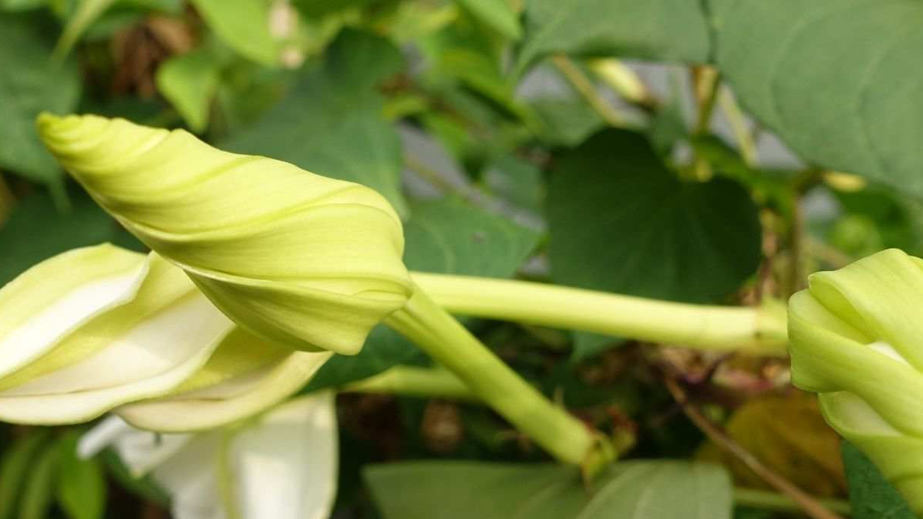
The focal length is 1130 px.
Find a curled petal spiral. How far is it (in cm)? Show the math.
Location: (245, 227)
Edges: (37, 124), (401, 304)
Apparent span = √((401 − 37)² + (304 − 124)²) = 406 px
Actual span ≈ 4.3 cm
Depth = focal length × actual span / apparent span = 1130 × 4.3 / 406 = 12.0 cm
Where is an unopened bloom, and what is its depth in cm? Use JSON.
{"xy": [98, 349], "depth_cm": 13.8}
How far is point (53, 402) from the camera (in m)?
0.135
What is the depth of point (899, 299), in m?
0.117
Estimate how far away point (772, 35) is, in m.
0.206
